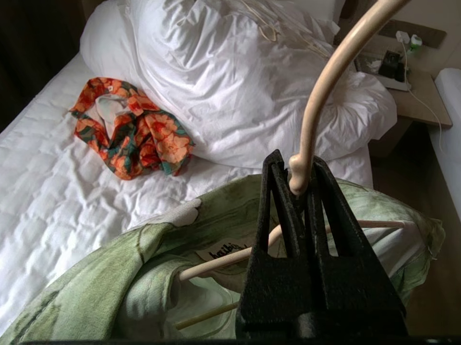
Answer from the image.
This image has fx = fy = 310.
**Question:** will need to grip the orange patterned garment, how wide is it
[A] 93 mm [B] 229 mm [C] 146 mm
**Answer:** B

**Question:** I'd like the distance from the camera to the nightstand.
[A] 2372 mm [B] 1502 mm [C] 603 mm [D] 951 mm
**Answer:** B

